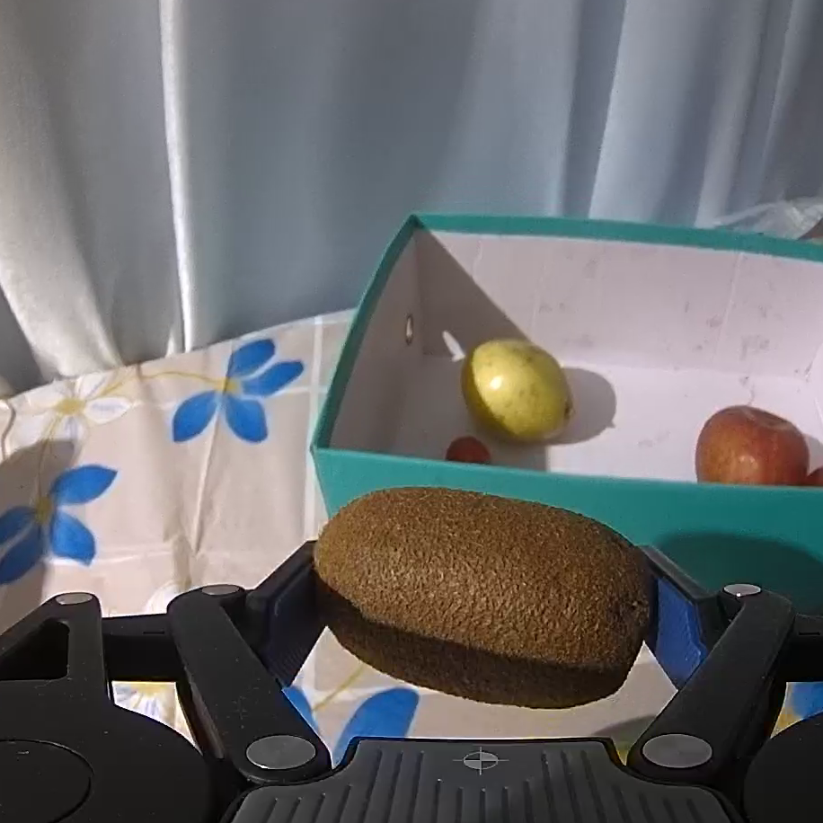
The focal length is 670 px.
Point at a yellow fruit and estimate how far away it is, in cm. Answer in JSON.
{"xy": [516, 390], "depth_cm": 36.7}
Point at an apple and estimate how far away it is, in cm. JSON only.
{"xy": [751, 446], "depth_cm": 32.5}
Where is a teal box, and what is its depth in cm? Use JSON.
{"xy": [655, 521], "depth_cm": 24.9}
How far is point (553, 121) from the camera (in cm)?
49.2
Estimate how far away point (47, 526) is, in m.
0.347
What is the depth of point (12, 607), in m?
0.302
